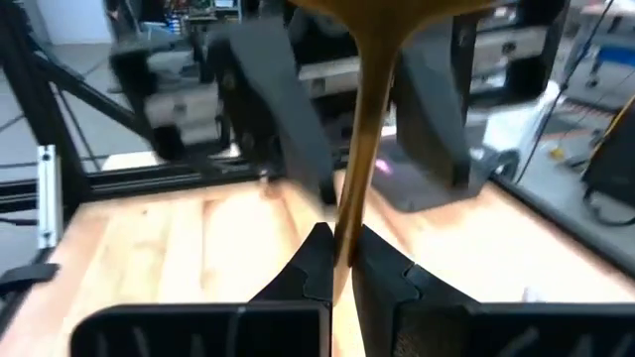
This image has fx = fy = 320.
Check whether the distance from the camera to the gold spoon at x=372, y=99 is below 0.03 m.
No
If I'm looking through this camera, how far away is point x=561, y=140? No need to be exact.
2.79 m
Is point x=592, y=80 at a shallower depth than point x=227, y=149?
No
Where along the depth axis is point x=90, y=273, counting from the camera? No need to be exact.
0.40 m
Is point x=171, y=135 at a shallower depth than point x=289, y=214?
Yes
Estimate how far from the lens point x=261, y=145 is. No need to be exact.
0.13 m
